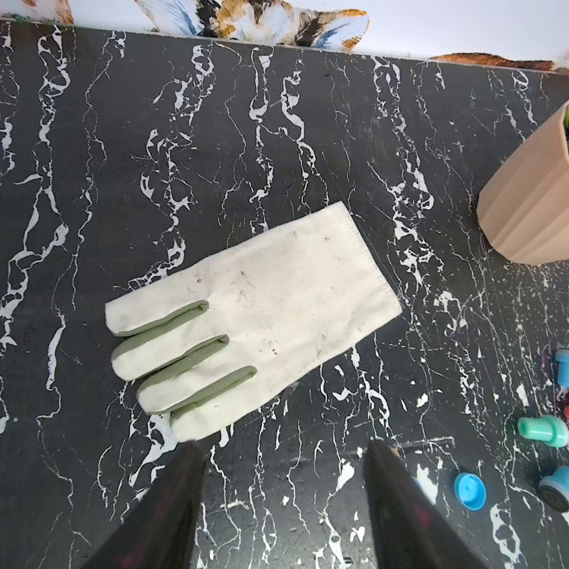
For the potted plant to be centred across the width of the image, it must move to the left.
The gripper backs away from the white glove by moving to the right.
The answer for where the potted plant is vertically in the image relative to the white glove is up.
